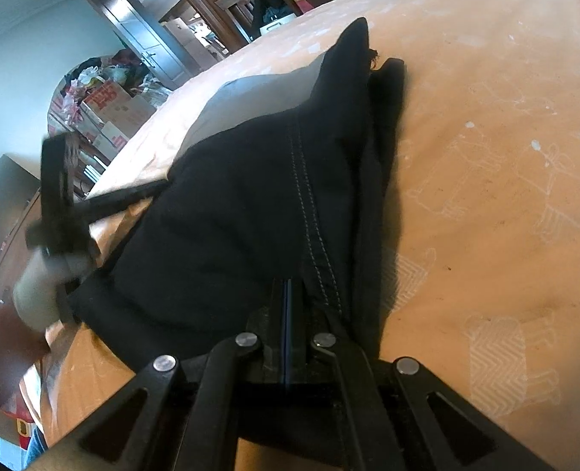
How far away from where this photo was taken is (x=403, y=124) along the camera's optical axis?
0.139m

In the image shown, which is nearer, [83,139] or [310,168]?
[310,168]

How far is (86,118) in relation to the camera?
1329 millimetres

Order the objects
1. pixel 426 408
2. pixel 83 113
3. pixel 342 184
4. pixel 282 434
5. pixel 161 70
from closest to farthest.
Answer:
pixel 426 408, pixel 282 434, pixel 342 184, pixel 83 113, pixel 161 70

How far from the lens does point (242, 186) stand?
0.479ft

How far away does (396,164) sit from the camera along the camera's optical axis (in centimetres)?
12.5

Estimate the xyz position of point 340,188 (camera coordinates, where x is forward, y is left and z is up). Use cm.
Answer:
(12.0, -2.3, 2.2)

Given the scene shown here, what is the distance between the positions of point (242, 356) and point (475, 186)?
0.361 ft

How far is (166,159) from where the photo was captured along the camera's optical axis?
0.388m

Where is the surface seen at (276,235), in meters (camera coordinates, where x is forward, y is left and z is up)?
(0.130, 0.007, 0.000)

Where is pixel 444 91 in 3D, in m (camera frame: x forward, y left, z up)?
(0.134, -0.102, 0.094)

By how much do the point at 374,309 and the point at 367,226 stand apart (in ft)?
0.115

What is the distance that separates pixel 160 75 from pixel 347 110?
2558 millimetres

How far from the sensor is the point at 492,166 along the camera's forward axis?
0.089 meters

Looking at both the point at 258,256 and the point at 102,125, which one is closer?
the point at 258,256

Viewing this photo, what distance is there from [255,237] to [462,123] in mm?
129

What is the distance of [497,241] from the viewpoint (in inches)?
2.90

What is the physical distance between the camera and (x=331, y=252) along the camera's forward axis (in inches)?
4.36

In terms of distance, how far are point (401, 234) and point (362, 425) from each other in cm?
7.5

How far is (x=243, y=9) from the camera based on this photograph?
4.561 ft

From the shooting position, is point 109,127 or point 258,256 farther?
point 109,127

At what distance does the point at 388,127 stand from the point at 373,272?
9.2 centimetres

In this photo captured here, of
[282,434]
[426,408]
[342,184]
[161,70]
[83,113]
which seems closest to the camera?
[426,408]
